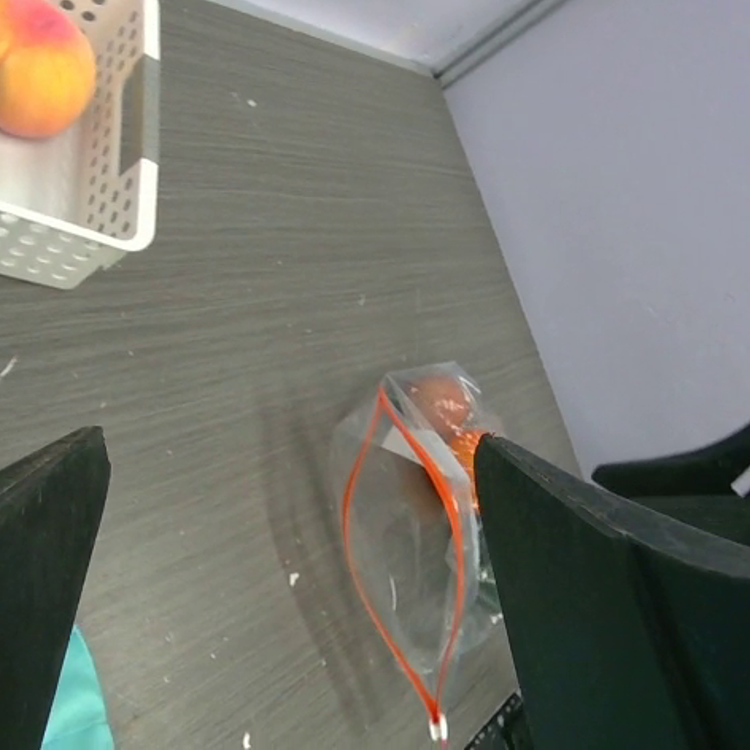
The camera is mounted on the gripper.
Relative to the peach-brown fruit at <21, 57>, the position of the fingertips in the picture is lower.
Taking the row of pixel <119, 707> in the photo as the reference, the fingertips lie above it.
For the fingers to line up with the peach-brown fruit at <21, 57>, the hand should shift 156 millimetres left.
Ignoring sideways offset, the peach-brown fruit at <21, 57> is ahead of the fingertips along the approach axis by 276 millimetres.
